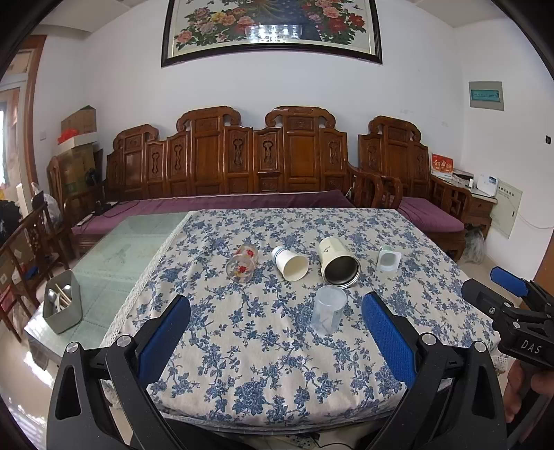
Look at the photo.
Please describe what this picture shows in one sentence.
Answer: The picture shows several cups and other containers on a table covered with a floral cloth, with black and blue gripper parts in the foreground and carved wooden seating behind.
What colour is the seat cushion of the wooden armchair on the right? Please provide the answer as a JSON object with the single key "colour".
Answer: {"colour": "purple"}
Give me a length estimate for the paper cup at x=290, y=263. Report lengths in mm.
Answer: around 90 mm
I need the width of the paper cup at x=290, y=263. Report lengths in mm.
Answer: around 64 mm
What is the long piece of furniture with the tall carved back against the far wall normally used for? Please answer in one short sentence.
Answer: It is normally used for sitting on.
